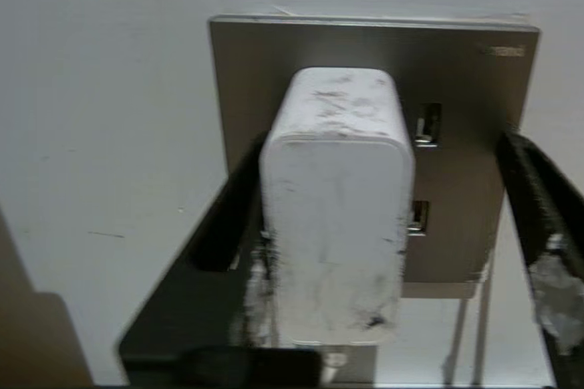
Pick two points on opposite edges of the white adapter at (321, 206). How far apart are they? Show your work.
Real size: about 2.9 cm
Opposite edges: (264, 206), (409, 206)
Apparent size = 409 - 264 = 145 px
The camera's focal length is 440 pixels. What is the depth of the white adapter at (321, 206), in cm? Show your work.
Distance from the camera = focal length * real size / apparent size = 440 * 2.9 / 145 = 8.8 cm
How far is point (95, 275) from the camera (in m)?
0.168
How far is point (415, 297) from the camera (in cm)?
16.9
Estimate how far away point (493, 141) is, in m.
0.130
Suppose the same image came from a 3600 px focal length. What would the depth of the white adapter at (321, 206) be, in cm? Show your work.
Distance from the camera = focal length * real size / apparent size = 3600 * 2.9 / 145 = 72.0 cm
